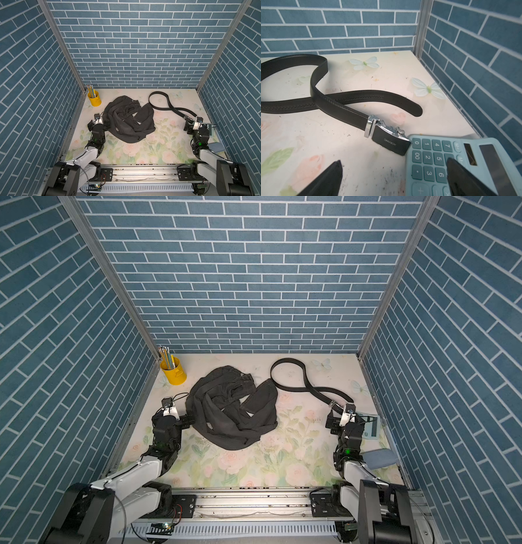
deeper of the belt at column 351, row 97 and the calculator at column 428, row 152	The belt.
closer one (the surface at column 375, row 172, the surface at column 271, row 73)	The surface at column 375, row 172.
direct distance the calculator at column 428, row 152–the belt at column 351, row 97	199 mm.
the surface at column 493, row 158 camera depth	176 mm.
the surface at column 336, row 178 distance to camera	83 mm.
